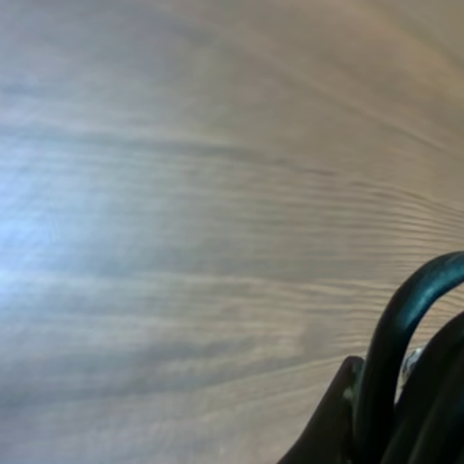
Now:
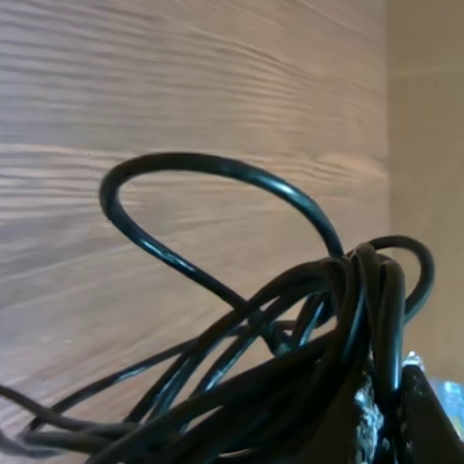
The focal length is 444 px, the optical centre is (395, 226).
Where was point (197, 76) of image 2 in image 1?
[360, 218]
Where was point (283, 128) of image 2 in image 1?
hidden
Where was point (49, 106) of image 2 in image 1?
[250, 247]
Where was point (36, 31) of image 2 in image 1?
[249, 191]
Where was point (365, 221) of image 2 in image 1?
out of view
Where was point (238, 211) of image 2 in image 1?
hidden
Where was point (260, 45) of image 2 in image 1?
[411, 188]
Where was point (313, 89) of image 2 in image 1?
[456, 223]
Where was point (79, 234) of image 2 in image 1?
[257, 356]
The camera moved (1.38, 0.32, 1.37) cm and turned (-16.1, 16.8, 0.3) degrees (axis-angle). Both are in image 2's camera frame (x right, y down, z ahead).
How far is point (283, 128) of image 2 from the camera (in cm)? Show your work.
In image 1: hidden, so can't triangulate
Estimated depth ≈ 56.9 cm
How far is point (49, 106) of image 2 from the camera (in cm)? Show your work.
In image 1: (250, 247)
Lens distortion: too large to triangulate
Estimated depth ≈ 32.4 cm
